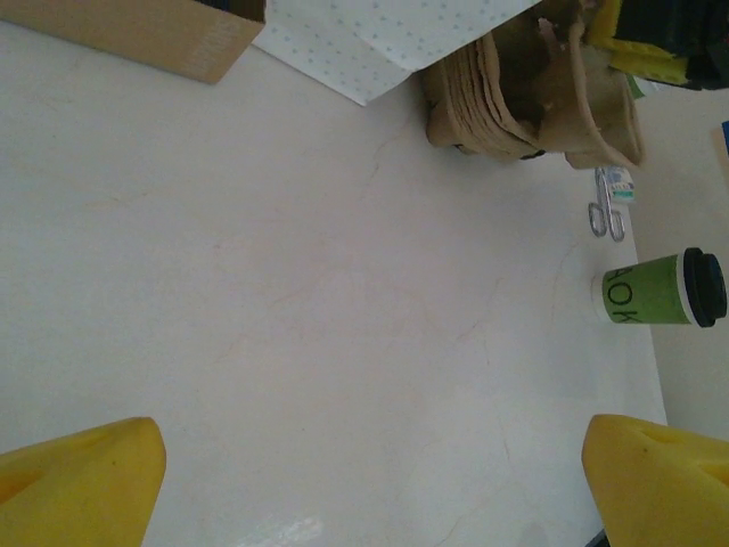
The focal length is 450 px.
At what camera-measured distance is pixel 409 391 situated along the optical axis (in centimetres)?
31.4

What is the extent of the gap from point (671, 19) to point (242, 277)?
29.0cm

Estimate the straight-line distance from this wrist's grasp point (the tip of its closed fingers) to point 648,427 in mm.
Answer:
53

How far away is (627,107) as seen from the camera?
334 millimetres

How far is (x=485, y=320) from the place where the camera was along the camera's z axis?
390 millimetres

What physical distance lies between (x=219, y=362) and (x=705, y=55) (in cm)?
35.0

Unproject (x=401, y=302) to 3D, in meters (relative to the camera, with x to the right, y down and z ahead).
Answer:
(0.026, 0.021, 0.324)

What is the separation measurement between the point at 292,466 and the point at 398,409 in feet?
0.287

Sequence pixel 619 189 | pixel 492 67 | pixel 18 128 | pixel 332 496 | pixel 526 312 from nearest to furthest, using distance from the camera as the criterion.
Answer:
1. pixel 18 128
2. pixel 332 496
3. pixel 492 67
4. pixel 526 312
5. pixel 619 189

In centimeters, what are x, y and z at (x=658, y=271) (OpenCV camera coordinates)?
(32.8, -0.1, 49.5)

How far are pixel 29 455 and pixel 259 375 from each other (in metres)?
0.169

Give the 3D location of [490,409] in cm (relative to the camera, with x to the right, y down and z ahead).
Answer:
(10.5, 11.4, 37.4)

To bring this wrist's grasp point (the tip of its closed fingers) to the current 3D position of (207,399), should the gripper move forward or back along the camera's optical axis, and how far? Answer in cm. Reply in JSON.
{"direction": "forward", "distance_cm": 12.8}

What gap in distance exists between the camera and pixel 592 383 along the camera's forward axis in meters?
0.512

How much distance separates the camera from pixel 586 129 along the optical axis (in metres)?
0.281

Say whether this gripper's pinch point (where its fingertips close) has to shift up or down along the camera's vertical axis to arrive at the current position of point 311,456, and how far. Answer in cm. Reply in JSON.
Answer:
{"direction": "down", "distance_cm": 7.0}

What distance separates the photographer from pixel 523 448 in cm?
39.6

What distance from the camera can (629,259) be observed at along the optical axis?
2.187 feet

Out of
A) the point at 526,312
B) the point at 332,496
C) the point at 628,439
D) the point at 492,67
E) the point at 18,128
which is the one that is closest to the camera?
the point at 628,439

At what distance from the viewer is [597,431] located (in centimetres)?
8.9

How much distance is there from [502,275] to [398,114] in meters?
0.177

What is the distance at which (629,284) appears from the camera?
519mm

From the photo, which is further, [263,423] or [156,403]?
[263,423]

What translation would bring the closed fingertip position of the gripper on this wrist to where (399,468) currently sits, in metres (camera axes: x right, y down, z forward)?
(0.021, 0.095, 0.202)

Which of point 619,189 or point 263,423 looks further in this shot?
point 619,189

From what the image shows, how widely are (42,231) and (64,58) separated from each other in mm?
83

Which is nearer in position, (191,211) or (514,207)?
(191,211)
